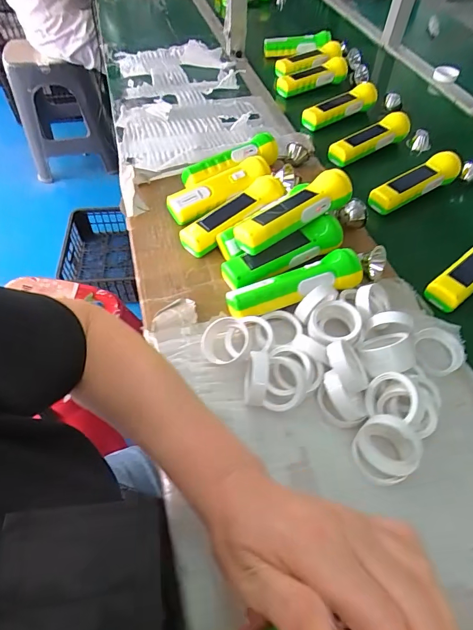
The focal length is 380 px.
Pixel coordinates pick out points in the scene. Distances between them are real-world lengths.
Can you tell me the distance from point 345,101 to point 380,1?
403 millimetres

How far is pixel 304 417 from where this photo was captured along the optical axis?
0.379 metres

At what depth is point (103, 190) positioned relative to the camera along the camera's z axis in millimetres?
1847

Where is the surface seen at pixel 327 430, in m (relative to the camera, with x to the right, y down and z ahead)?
(0.088, 0.112, 0.370)

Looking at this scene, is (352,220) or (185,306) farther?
(352,220)

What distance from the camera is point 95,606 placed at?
18.0cm

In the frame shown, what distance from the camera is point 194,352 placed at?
42.1 centimetres

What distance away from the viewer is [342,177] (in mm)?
453

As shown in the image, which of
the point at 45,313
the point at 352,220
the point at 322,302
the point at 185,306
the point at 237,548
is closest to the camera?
the point at 237,548

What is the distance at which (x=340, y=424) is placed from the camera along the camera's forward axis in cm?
36.9

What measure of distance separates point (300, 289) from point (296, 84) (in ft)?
1.629

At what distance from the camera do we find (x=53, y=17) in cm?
108.5

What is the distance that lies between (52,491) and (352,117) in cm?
71.2

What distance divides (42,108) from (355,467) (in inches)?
83.90

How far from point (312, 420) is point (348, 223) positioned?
0.272 metres

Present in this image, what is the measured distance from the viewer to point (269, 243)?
1.496 feet

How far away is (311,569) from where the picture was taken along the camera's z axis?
17.6cm

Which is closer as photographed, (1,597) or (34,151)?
(1,597)

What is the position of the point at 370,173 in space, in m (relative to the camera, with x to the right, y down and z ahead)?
(0.233, -0.245, 0.659)

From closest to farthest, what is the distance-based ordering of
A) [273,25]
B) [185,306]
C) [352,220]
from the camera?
1. [185,306]
2. [352,220]
3. [273,25]

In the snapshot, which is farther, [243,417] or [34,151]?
[34,151]

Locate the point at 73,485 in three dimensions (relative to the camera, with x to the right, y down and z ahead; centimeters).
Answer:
(-9.0, 9.4, 21.0)

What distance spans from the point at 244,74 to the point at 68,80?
93.6cm
